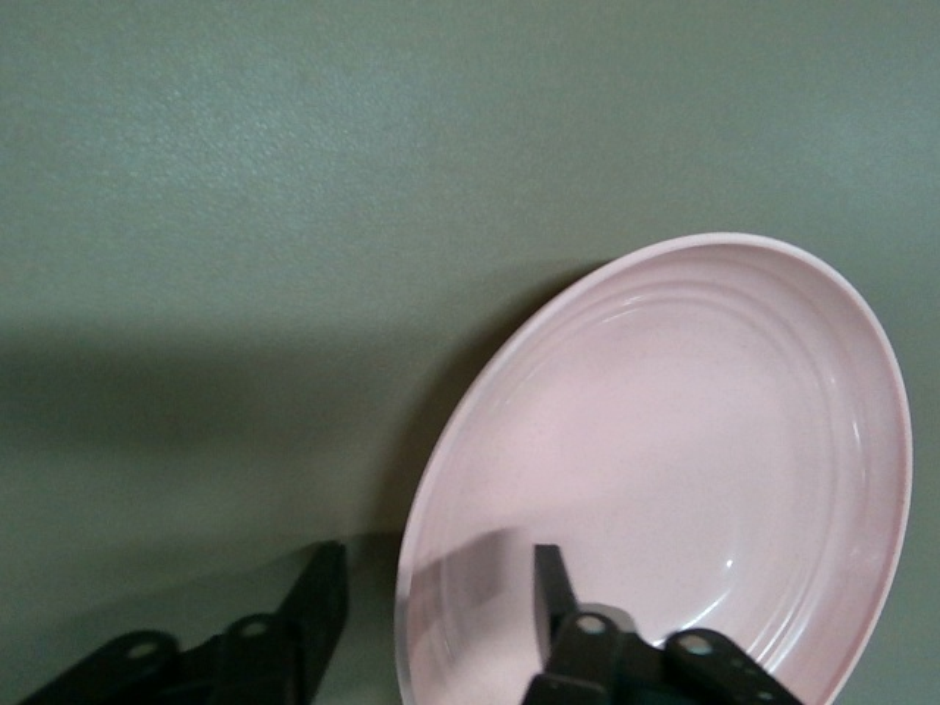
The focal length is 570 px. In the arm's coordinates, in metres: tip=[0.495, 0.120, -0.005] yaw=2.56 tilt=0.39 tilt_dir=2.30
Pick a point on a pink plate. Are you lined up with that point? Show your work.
Pink plate: at (676, 457)
Going straight down, the gripper lands at: (438, 574)
Offset right in the image: about 0.086 m
Offset up in the image: about 0.022 m
Image right, in the arm's axes = (cos(yaw), sin(yaw)) = (cos(2.56), sin(2.56)) = (-0.836, 0.549)
Image up, in the arm's axes = (-sin(yaw), cos(yaw)) = (-0.549, -0.836)
Move = offset right * image right + offset up * image up = 0.086 * (-0.836, 0.549) + 0.022 * (-0.549, -0.836) = (-0.084, 0.029) m
Target = tip + move = (0.495, 0.120) + (-0.084, 0.029) = (0.411, 0.149) m
Distance to move = sqrt((-0.084)^2 + 0.029^2) = 0.089 m
Lined up (within 0.02 m)? 0.089 >= 0.02, so no
